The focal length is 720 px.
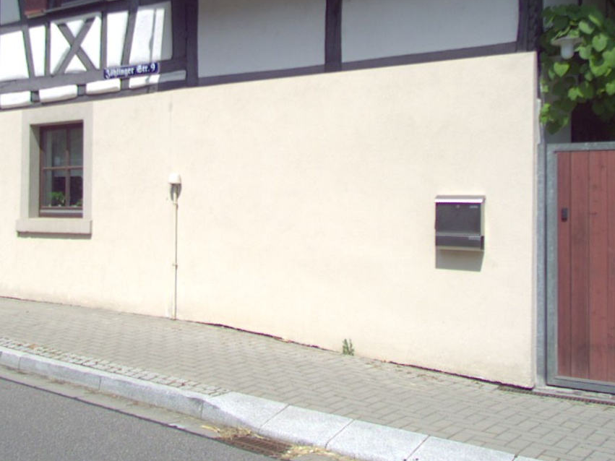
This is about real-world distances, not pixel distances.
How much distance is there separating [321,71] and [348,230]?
1533mm

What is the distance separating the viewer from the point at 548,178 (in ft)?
19.8

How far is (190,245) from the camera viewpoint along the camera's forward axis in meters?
7.65

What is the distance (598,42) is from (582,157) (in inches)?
34.4

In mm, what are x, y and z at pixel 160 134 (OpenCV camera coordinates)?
(-1628, -1032, 7834)

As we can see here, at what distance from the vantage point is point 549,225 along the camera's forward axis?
6.04 metres

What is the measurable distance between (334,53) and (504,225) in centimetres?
226

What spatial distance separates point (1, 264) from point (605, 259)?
278 inches

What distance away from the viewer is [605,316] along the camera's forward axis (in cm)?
592

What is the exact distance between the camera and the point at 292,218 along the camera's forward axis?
704 cm

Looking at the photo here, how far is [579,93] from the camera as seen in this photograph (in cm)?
603

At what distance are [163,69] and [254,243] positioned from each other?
2353 millimetres

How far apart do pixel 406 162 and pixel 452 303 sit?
1.23 metres

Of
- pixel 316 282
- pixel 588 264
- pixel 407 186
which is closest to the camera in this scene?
pixel 588 264

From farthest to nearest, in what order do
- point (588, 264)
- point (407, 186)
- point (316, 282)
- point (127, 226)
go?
point (127, 226), point (316, 282), point (407, 186), point (588, 264)

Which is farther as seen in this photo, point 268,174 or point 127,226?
point 127,226

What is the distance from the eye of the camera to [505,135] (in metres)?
6.07

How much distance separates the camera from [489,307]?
20.1 feet

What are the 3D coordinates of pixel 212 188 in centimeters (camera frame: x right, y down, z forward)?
(-100, -43, 749)

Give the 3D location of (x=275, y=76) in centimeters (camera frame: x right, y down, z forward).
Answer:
(-33, -152, 727)

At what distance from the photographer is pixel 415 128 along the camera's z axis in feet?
21.0

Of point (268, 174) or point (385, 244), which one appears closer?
point (385, 244)

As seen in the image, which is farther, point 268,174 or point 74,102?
point 74,102
